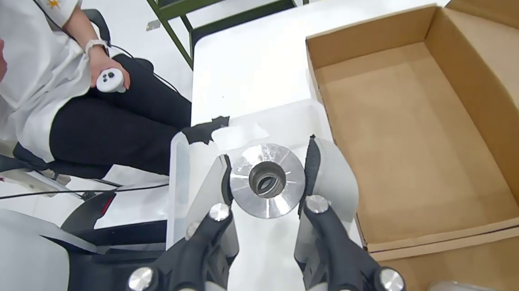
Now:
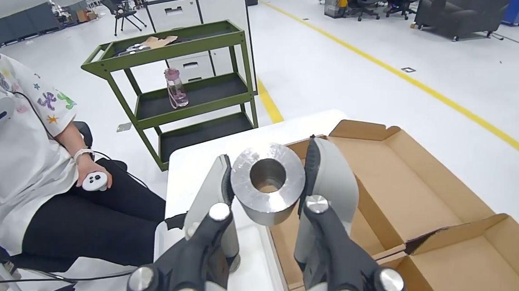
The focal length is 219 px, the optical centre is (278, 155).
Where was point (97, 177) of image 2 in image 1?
[111, 74]
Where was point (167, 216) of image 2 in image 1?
[192, 122]
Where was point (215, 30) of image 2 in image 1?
out of view
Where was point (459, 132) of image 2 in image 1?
out of view
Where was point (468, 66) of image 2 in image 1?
out of view
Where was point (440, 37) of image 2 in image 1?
out of view
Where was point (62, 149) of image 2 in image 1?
[72, 42]
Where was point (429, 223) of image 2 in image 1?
out of view
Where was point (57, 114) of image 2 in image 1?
out of view
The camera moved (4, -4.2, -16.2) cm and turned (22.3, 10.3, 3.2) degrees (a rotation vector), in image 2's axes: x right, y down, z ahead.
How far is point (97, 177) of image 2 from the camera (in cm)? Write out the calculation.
In image 1: (111, 74)
Lens distortion: too large to triangulate
Estimated depth ~ 62.8 cm
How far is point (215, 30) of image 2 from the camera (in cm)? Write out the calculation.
In image 1: out of view, so can't triangulate
Estimated depth ~ 119.9 cm
